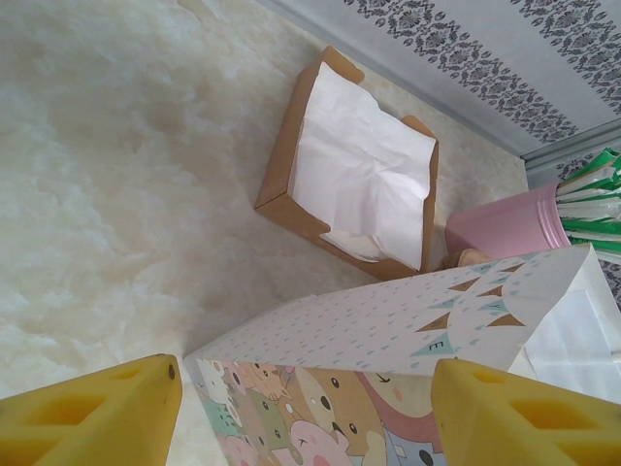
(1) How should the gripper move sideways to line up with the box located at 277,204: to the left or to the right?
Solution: Left.
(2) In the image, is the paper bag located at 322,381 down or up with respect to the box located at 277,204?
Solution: Down.
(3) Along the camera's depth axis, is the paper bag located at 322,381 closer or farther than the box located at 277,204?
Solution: Closer.
